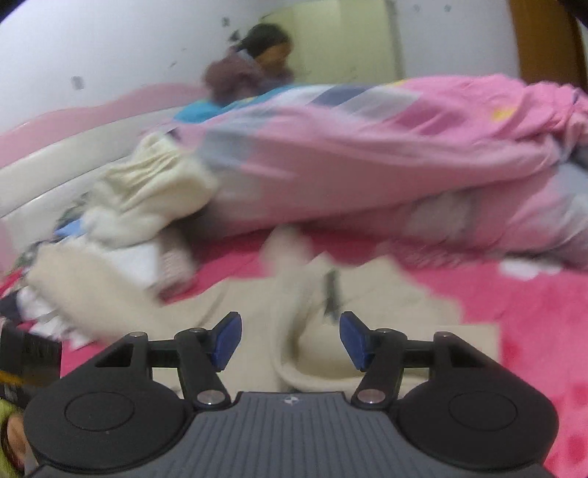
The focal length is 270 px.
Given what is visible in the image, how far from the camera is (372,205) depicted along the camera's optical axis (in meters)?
0.470

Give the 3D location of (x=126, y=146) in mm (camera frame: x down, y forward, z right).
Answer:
(-515, 1104, -809)

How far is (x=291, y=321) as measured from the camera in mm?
333

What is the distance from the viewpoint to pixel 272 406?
5.6 cm

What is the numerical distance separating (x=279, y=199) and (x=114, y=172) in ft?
1.058

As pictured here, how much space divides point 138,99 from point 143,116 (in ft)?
0.377

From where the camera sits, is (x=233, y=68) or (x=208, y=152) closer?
(x=208, y=152)

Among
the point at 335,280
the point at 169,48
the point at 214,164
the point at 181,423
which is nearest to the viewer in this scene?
the point at 181,423

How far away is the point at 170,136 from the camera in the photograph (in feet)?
1.672

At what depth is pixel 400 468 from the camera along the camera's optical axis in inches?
1.42

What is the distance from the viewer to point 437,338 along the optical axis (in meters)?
0.080

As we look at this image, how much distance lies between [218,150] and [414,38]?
2149mm

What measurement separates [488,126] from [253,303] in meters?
0.478

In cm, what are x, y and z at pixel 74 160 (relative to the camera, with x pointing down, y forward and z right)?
(-40.9, 89.2, -96.7)

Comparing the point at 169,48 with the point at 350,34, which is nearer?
the point at 169,48

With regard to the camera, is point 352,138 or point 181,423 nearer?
point 181,423

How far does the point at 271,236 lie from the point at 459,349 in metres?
0.528

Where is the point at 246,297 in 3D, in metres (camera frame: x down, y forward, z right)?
(0.067, 0.401, -0.067)

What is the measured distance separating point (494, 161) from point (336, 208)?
293 mm

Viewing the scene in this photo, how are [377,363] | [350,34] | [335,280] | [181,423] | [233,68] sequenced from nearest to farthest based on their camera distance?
[181,423] → [377,363] → [335,280] → [233,68] → [350,34]

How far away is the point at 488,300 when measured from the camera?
33.5cm

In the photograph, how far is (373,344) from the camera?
88 mm

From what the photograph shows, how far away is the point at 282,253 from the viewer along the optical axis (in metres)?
0.524
